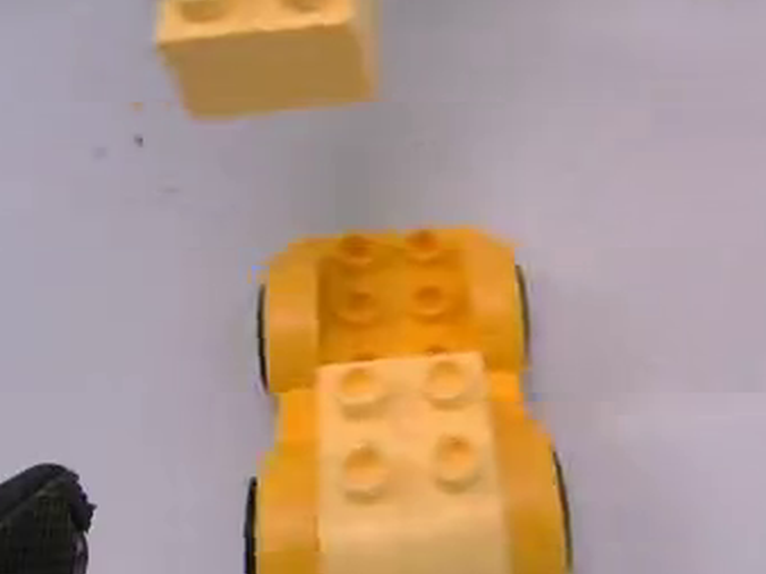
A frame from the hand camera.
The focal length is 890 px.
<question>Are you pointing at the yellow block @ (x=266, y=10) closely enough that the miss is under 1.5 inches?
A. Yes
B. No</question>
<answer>B. No</answer>
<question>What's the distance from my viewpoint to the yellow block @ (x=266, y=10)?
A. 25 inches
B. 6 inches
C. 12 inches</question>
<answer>B. 6 inches</answer>
